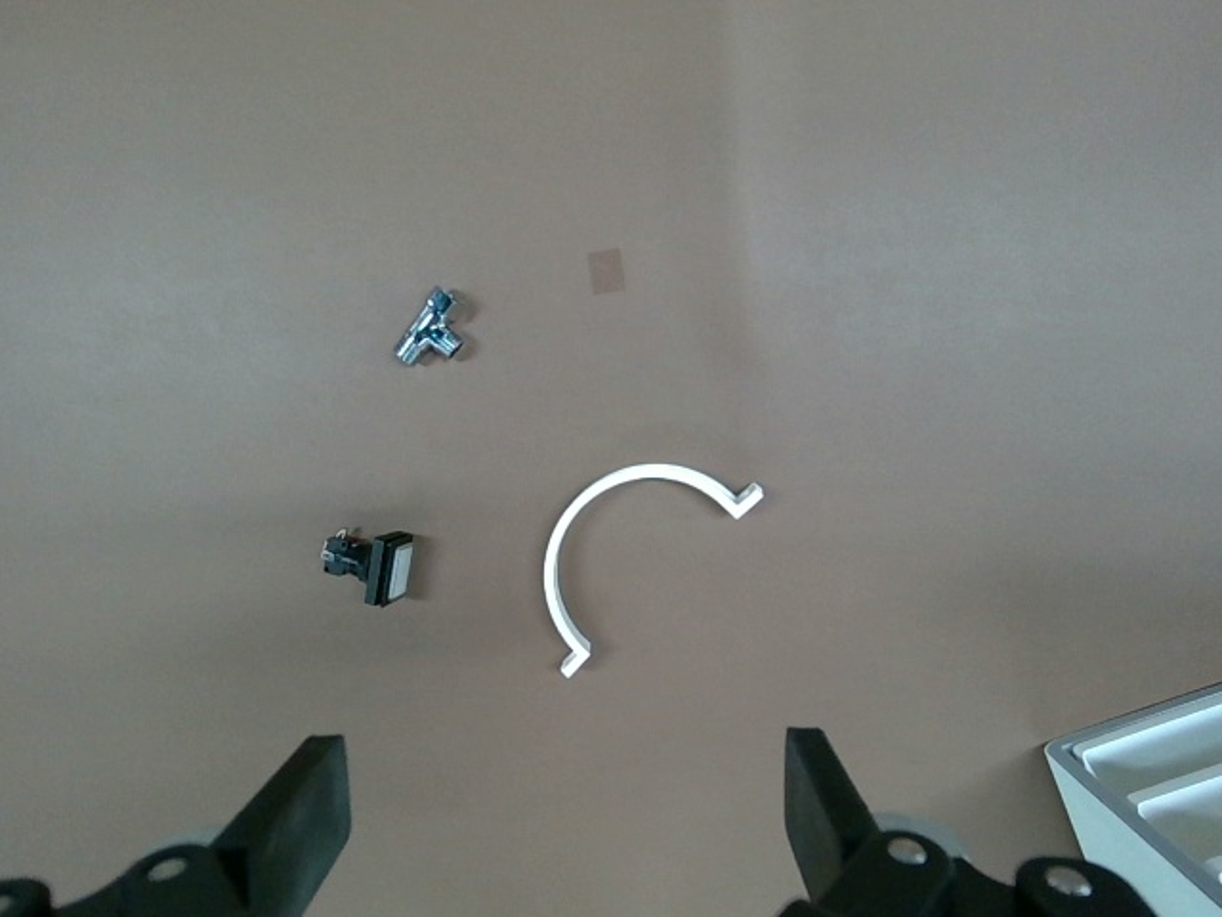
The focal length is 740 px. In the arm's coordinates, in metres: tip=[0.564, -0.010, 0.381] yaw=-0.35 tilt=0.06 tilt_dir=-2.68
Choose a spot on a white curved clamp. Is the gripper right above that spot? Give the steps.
White curved clamp: pixel (736, 505)
Going straight down, the gripper lands at: (624, 484)
Offset right in the picture ~ 0.080 m
Offset up in the picture ~ -0.015 m
Picture right, in the arm's axes = (cos(yaw), sin(yaw)) = (cos(-0.35), sin(-0.35)) = (0.939, -0.343)
Picture up, in the arm's axes = (-sin(yaw), cos(yaw)) = (0.343, 0.939)
Move = offset right * picture right + offset up * picture up = 0.080 * (0.939, -0.343) + (-0.015) * (0.343, 0.939) = (0.070, -0.042) m
New position = tip + move = (0.564, -0.010) + (0.070, -0.042) = (0.634, -0.052) m
Length of the move = sqrt(0.070**2 + (-0.042)**2) = 0.082 m
Lined up (within 0.02 m)? 0.082 >= 0.02, so no
